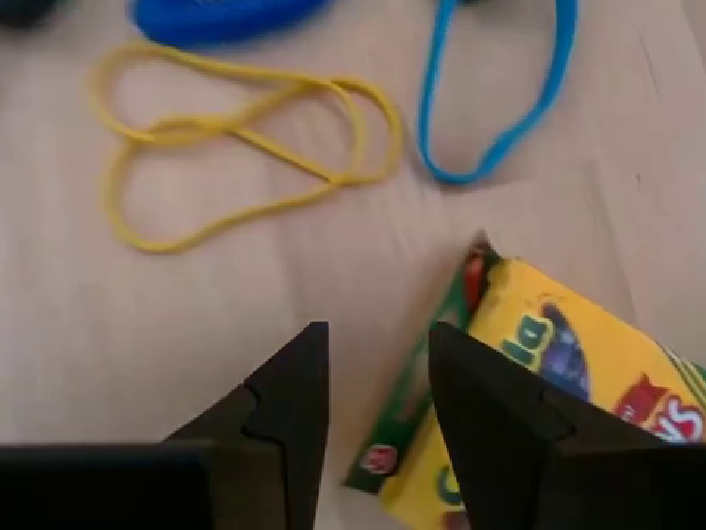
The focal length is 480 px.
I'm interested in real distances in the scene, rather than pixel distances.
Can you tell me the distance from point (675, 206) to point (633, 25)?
0.058 metres

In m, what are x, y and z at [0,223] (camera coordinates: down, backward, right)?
(-0.010, -0.114, -0.087)

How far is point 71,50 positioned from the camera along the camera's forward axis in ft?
0.396

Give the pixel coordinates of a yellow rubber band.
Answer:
(240, 140)

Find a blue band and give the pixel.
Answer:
(497,89)

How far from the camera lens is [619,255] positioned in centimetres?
13.9

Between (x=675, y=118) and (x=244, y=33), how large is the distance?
0.130 meters

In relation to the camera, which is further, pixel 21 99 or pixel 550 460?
pixel 21 99

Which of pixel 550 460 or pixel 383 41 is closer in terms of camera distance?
pixel 550 460

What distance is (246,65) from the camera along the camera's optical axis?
12.7 cm

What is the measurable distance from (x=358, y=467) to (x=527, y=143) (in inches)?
3.95

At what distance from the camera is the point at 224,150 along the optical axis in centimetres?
12.4

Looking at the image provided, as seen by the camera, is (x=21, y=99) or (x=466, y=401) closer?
(x=466, y=401)

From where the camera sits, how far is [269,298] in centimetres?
12.2

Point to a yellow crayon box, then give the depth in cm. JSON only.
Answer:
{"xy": [605, 361], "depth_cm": 12.2}

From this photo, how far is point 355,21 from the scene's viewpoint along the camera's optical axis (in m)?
0.134

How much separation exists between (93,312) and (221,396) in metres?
0.038

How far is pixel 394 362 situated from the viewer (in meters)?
0.125

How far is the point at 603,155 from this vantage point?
0.464ft

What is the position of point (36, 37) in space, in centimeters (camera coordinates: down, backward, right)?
(-5.9, -12.0, -8.2)
